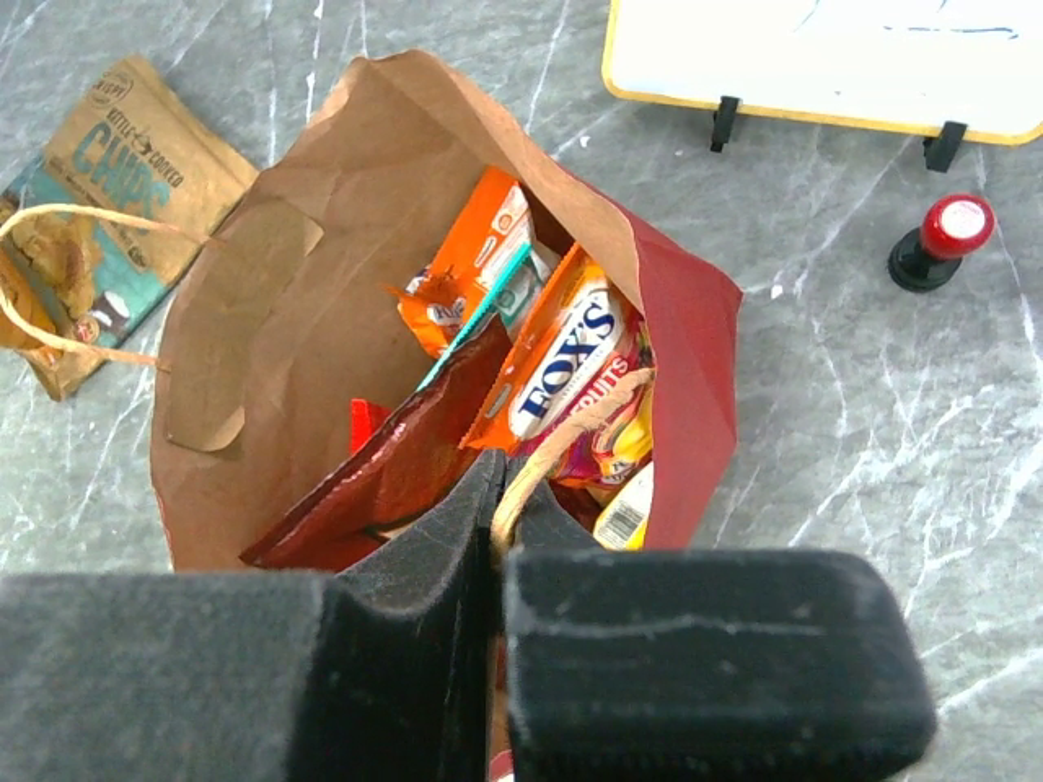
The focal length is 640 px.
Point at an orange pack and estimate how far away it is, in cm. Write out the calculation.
Position in the image: (491, 232)
Edges: (427, 350), (529, 214)
Size in pixels = sqrt((529 - 427)^2 + (350 - 214)^2) = 170 px
True size ≈ 10.2 cm
Depth = focal length * true size / size in pixels = 640 * 10.2 / 170 = 38.4 cm
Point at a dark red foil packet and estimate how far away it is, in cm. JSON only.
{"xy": [411, 463], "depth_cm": 33.5}
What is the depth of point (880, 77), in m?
0.425
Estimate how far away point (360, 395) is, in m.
0.395
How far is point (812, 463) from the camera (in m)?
0.433
